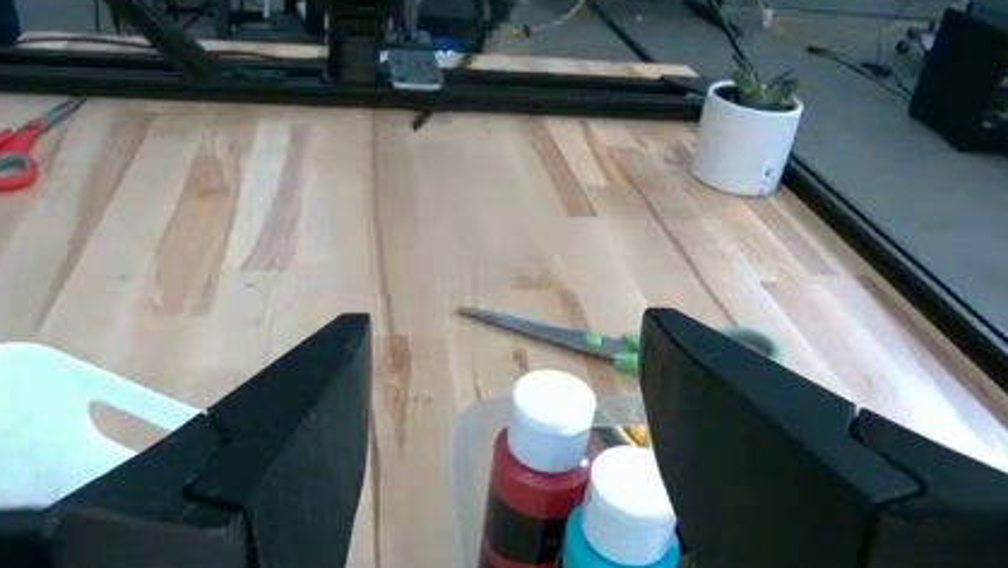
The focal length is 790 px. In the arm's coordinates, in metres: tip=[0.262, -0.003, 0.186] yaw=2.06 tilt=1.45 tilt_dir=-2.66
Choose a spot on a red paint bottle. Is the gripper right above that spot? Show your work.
Red paint bottle: at (540, 444)
Going straight down, the gripper lands: below the image
Gap right in the image ≈ 0.022 m
Gap up in the image ≈ 0.095 m
Image right, in the arm's axes = (cos(yaw), sin(yaw)) = (cos(2.06), sin(2.06)) = (-0.470, 0.883)
Image up, in the arm's axes = (-sin(yaw), cos(yaw)) = (-0.883, -0.470)
Move = gap right × image right + gap up × image up = 0.022 × (-0.470, 0.883) + 0.095 × (-0.883, -0.470) = (-0.094, -0.025) m
Goal = tip + move = (0.262, -0.003) + (-0.094, -0.025) = (0.168, -0.028) m
Distance to move = √((-0.094)² + (-0.025)²) = 0.097 m
Lined up (within 0.02 m)? 0.097 ≥ 0.02, so no
